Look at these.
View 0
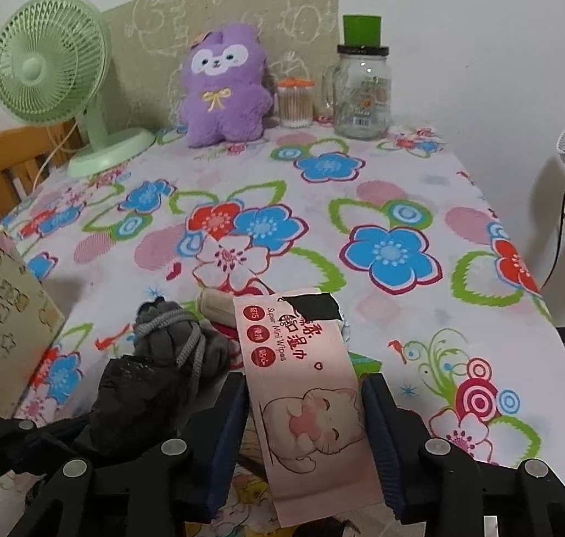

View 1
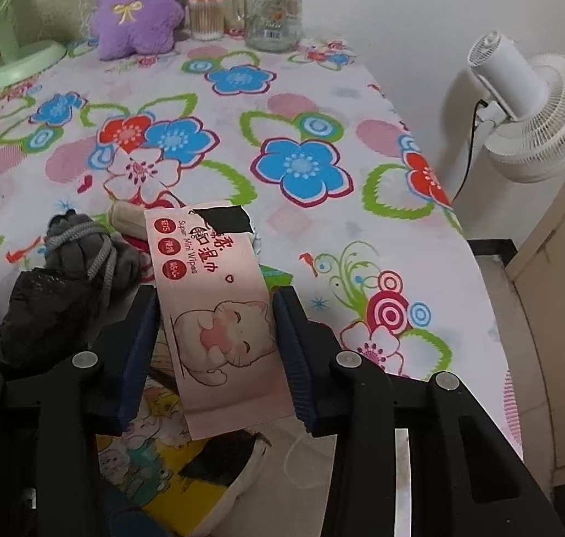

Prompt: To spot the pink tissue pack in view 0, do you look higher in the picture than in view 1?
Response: no

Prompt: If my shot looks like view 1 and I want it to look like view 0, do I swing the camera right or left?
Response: left

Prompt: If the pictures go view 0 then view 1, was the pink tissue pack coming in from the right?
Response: yes

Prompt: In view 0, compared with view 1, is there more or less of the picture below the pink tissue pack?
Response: less

